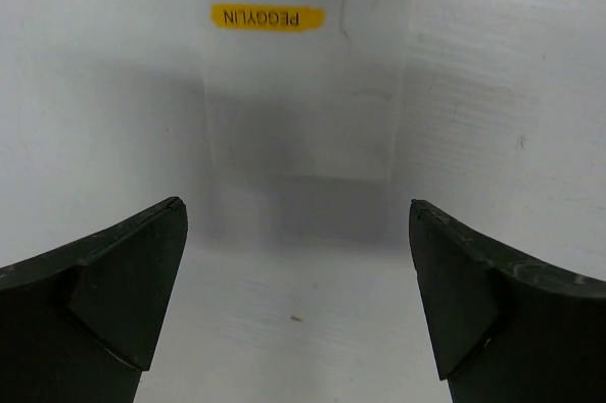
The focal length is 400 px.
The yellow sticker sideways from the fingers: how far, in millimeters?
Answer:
Relative to the jaws, the side-to-side position of the yellow sticker is 11 mm to the left.
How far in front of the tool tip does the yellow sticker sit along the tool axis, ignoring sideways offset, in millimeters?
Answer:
Only counting the approach direction, the yellow sticker is forward of the fingertip plane by 56 mm.
